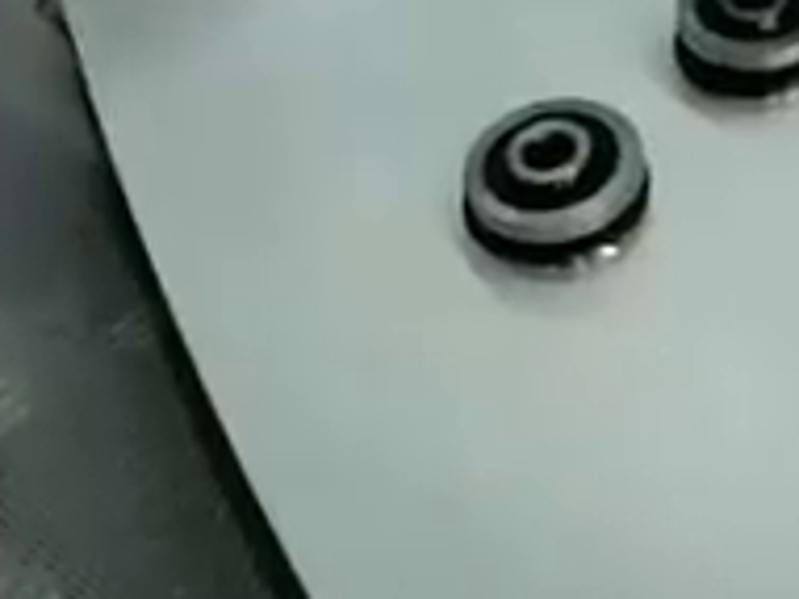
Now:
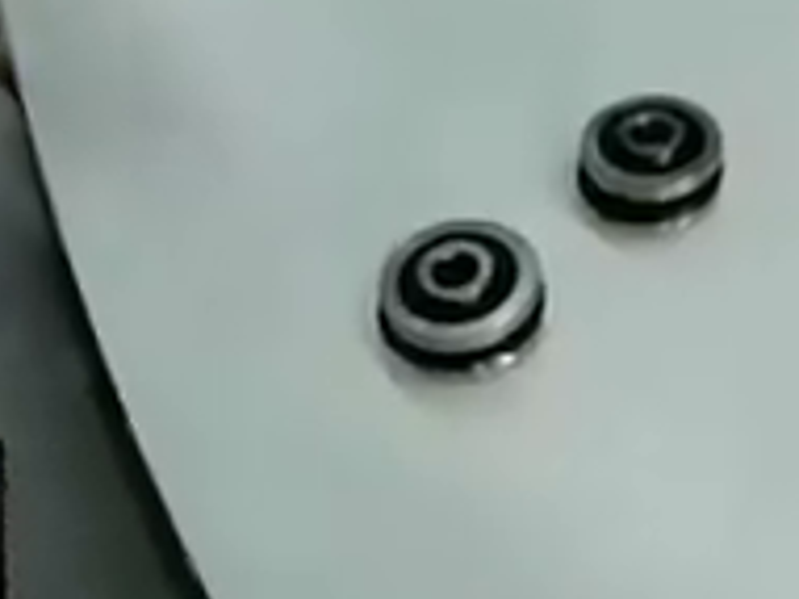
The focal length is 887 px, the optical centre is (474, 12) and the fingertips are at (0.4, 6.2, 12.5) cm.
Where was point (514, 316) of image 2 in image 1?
[615, 201]
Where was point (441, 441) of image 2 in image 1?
[536, 344]
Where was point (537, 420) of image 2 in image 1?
[641, 319]
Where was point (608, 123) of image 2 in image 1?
out of view
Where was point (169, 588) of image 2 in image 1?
[243, 545]
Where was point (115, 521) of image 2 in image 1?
[182, 475]
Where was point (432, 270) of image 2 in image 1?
[523, 152]
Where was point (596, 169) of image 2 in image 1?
[695, 38]
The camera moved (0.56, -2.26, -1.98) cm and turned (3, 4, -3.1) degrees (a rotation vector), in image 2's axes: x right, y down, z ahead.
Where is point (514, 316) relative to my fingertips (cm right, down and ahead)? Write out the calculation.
Same point in image 1: (615, 201)
Lens distortion: too large to triangulate
Depth by eye ≈ 21.1 cm
Right of the camera ≈ 1.0 cm
Down from the camera ≈ 7.5 cm
Offset = (right, down, depth) - fingertips = (1.0, 7.5, 21.1) - (0.4, 6.2, 12.5) = (0.6, 1.3, 8.6) cm
Would closing now pinch that exact spot? no
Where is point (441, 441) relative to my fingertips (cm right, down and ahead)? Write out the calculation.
Same point in image 1: (536, 344)
Lens distortion: too large to triangulate
Depth by eye ≈ 19.9 cm
Right of the camera ≈ -0.8 cm
Down from the camera ≈ 10.5 cm
Offset = (right, down, depth) - fingertips = (-0.8, 10.5, 19.9) - (0.4, 6.2, 12.5) = (-1.2, 4.3, 7.4) cm
Would closing now pinch that exact spot? no
